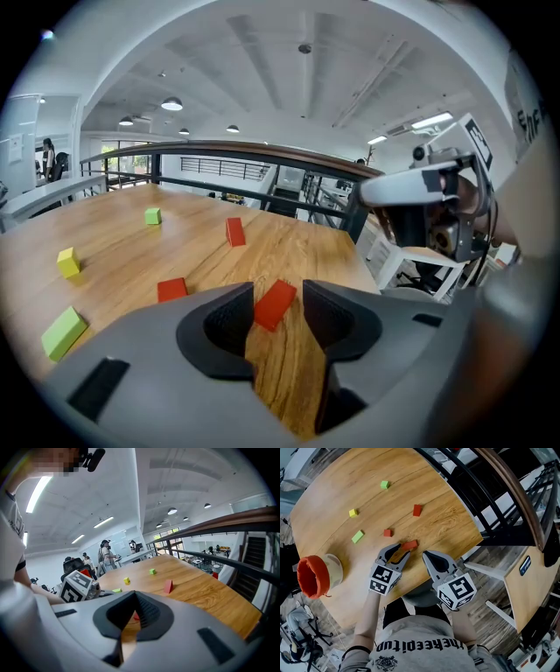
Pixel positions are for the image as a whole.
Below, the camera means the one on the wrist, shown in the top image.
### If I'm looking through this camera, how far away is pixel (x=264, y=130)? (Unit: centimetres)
Approx. 460.3 cm.

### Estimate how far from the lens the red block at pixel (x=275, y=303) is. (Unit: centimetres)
Approx. 13.2 cm.

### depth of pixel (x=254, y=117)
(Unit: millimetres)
Approx. 4316 mm.

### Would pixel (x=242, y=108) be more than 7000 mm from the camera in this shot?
Nope.

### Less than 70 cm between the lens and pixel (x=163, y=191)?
Yep.

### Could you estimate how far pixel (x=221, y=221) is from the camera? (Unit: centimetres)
Approx. 32.3 cm.

